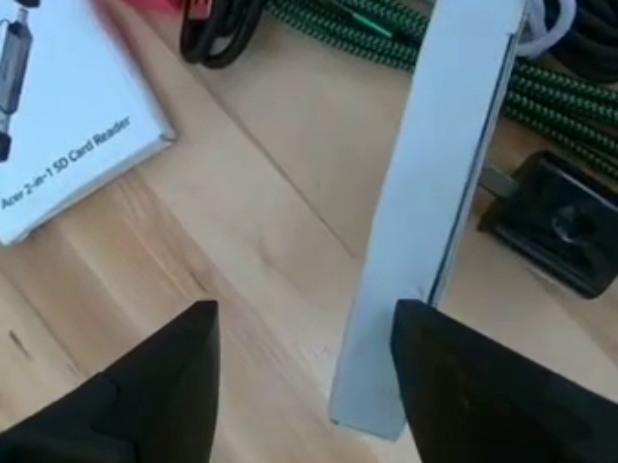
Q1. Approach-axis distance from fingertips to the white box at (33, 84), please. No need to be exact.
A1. 15 centimeters.

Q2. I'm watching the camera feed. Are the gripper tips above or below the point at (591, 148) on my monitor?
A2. Below.

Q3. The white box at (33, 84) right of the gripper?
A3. Nope.

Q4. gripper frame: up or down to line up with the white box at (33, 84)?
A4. Up.

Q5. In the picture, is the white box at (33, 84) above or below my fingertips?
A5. Above.

